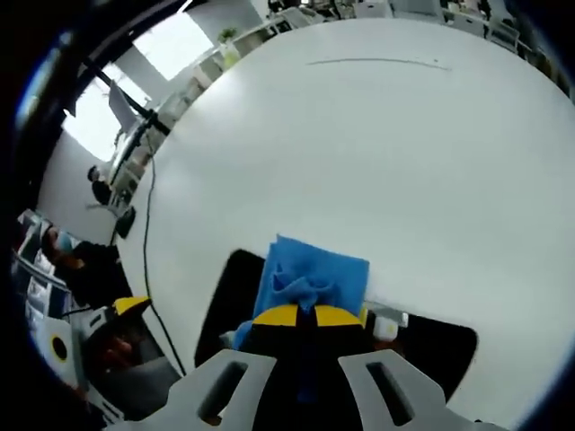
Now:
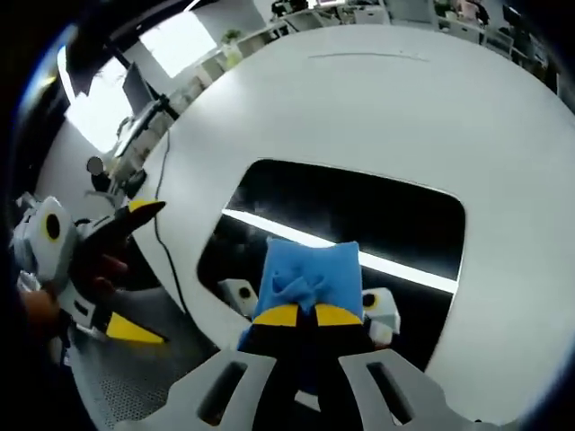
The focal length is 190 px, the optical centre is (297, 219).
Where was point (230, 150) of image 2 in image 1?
[210, 214]
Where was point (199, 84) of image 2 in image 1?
[198, 85]
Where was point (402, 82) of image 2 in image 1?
[429, 109]
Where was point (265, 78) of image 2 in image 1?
[253, 95]
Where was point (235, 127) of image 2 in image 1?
[216, 176]
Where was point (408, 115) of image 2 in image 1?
[442, 179]
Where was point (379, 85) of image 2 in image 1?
[401, 116]
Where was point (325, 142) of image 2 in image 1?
[326, 230]
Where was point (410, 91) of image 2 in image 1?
[442, 127]
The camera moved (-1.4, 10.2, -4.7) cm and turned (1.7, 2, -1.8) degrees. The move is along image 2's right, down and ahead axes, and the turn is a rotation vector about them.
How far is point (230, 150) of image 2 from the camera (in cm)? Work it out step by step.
Same point in image 1: (210, 214)
Lens distortion: too large to triangulate
Estimated depth: about 26.2 cm
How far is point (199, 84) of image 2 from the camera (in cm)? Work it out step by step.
Same point in image 1: (198, 85)
Lens distortion: too large to triangulate
Estimated depth: about 334.1 cm
